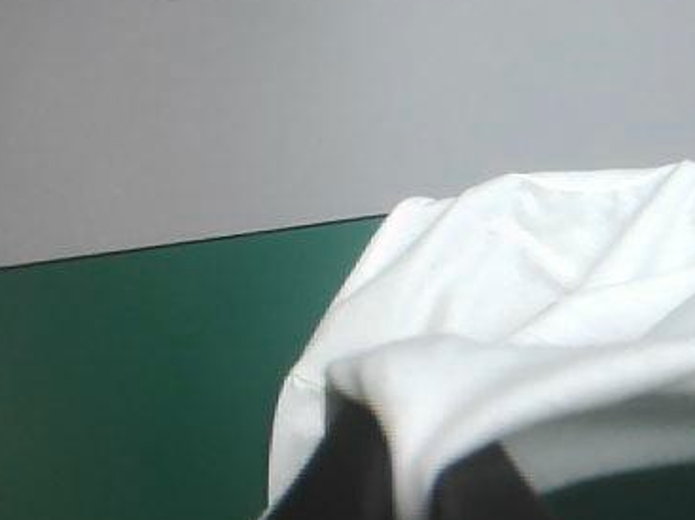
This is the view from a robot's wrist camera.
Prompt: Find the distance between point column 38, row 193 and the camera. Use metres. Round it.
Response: 0.55 meters

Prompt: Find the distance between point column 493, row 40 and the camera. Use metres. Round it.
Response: 0.59 meters

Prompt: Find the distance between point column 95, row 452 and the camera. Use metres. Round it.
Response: 0.46 meters

